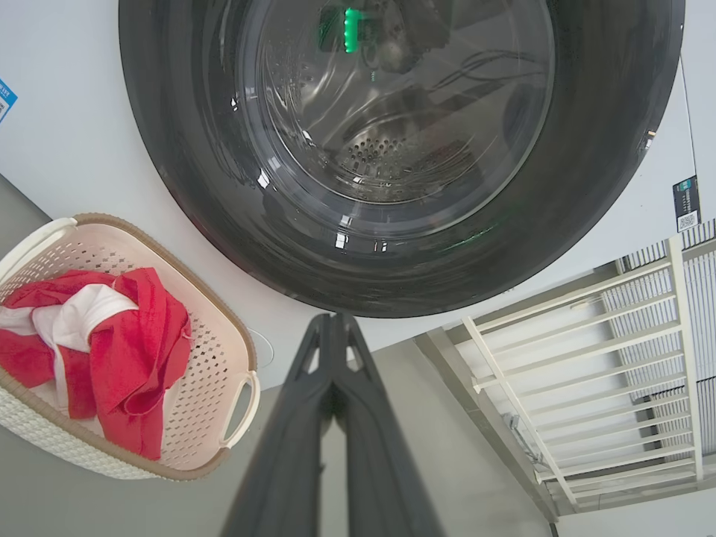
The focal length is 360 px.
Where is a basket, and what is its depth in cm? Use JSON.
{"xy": [20, 409], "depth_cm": 31.4}
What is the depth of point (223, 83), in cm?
36.3
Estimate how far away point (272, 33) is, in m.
0.343
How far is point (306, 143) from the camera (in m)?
0.424
